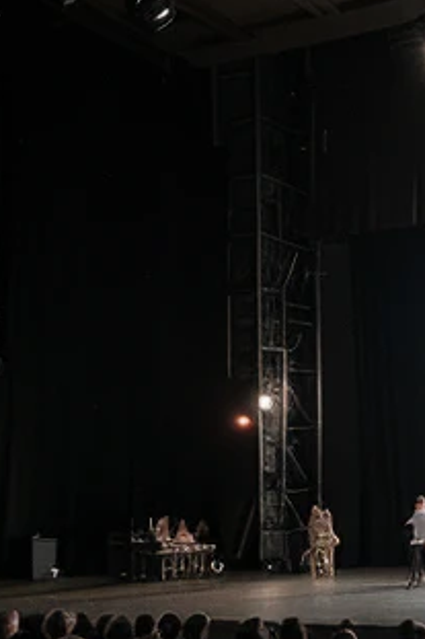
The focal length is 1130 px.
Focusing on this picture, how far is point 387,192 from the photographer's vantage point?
14858mm

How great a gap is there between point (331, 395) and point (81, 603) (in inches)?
260

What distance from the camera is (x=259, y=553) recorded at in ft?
48.8

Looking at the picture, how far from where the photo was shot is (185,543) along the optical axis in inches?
556

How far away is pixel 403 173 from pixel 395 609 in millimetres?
7053

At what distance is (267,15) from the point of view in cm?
1543

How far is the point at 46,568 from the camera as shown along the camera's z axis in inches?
535

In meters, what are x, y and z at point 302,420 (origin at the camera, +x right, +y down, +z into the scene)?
(1.26, 1.40, 15.78)

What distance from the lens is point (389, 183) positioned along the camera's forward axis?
48.8 feet

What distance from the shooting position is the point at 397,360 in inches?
616

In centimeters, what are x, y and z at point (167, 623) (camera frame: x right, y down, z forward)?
(-26, 172, 631)

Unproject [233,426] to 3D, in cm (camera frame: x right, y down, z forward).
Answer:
(29, 152, 1612)

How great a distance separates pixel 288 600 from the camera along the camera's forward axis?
10165mm

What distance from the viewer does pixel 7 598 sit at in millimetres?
10537

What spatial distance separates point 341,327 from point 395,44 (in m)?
4.21
